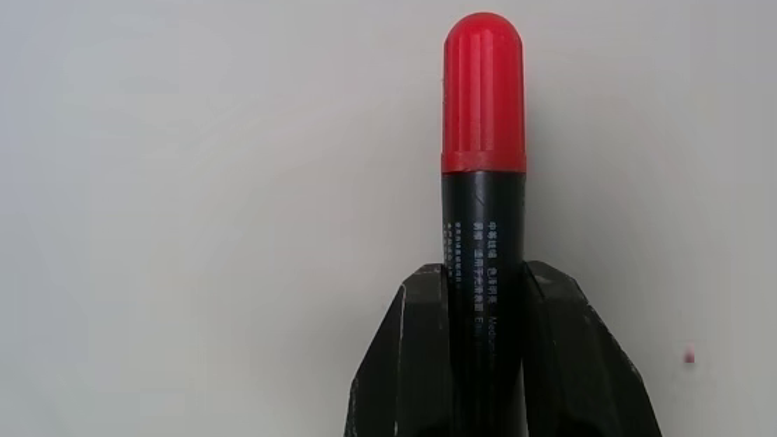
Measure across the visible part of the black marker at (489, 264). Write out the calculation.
True size ≈ 1.6 cm
Endpoints: (445, 264), (521, 264)
Size in the image = 521 - 445 = 76 px
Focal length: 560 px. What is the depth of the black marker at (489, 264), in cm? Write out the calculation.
Depth = focal length · true size / size in the image = 560 · 1.6 / 76 = 11.8 cm
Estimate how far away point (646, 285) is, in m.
0.19
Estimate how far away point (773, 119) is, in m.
0.19
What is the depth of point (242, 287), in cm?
17.0
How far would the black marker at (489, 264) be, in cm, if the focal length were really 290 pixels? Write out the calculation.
Depth = focal length · true size / size in the image = 290 · 1.6 / 76 = 6.1 cm
